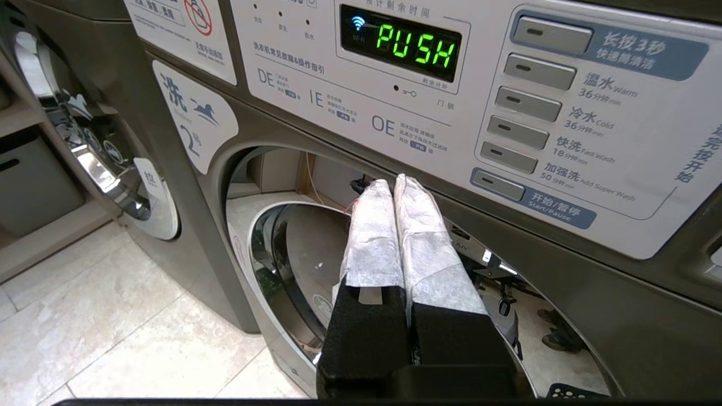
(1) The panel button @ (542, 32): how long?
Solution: 2.8 centimeters
